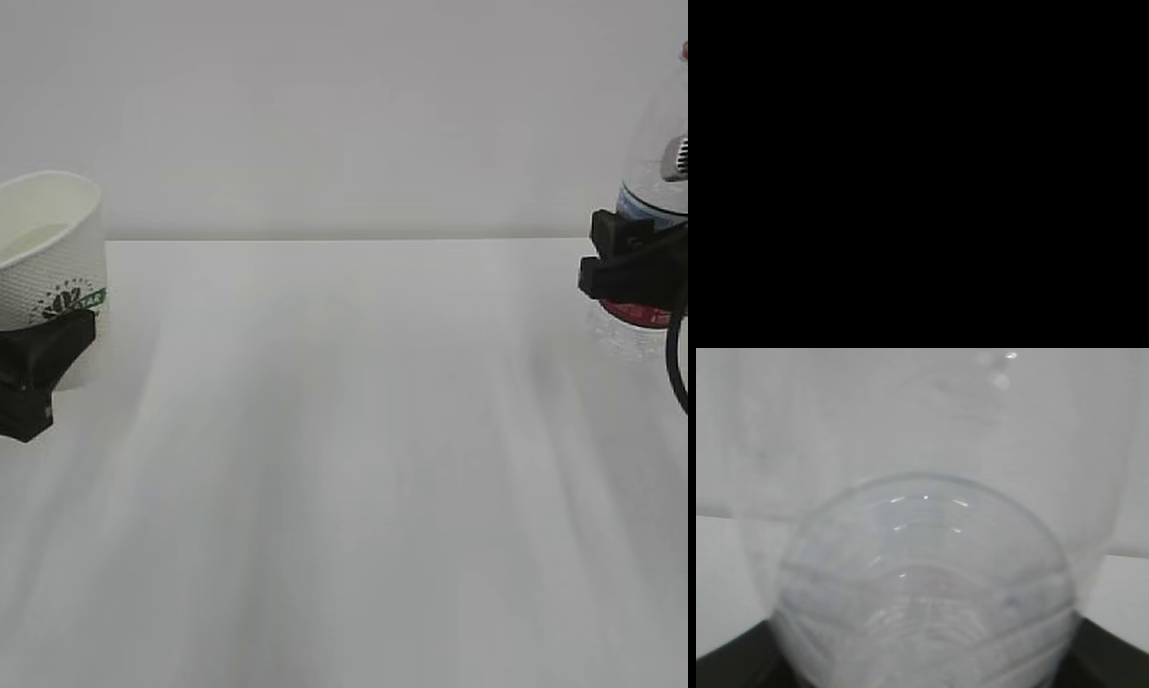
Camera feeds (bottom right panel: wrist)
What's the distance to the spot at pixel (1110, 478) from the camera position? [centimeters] The spot at pixel (1110, 478) sits about 33.6 centimeters away.
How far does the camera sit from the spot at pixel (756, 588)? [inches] About 12.7 inches from the camera.
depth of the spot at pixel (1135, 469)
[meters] I'd estimate 0.323 meters.
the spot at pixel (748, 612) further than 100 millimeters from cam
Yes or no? Yes
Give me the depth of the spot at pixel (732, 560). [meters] Approximately 0.352 meters.
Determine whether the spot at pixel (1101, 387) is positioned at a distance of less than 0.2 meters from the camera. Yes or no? No
